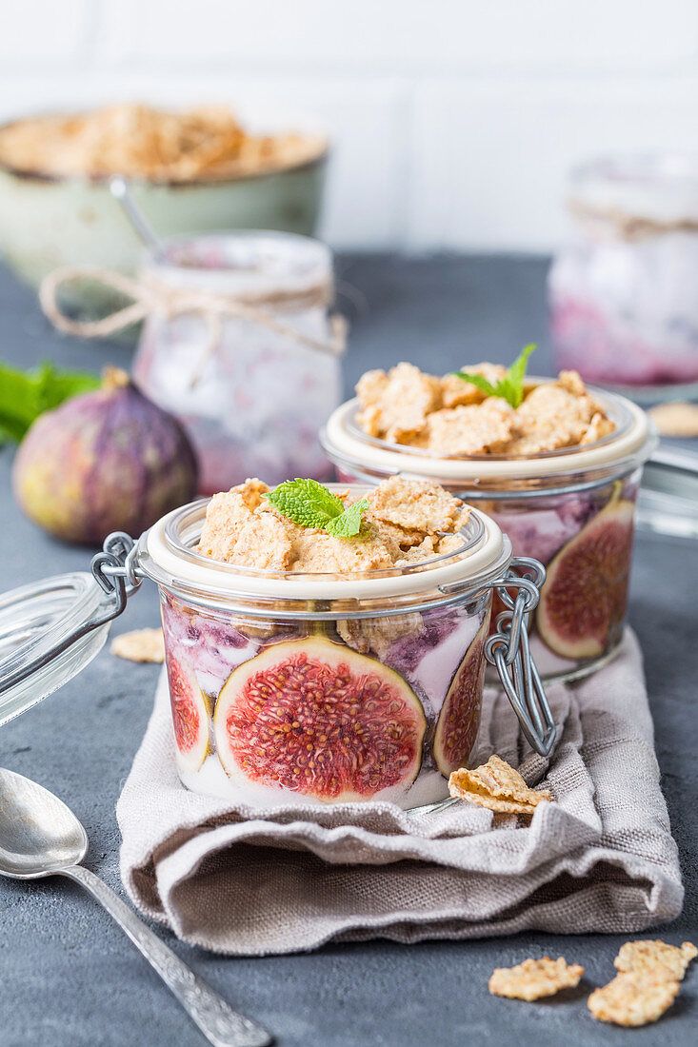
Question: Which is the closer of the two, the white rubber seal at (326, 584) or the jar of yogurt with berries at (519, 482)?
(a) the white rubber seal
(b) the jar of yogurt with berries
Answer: a

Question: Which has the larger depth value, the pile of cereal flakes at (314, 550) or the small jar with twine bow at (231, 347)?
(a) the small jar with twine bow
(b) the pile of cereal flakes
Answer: a

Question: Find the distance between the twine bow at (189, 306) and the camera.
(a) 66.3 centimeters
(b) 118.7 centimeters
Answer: a

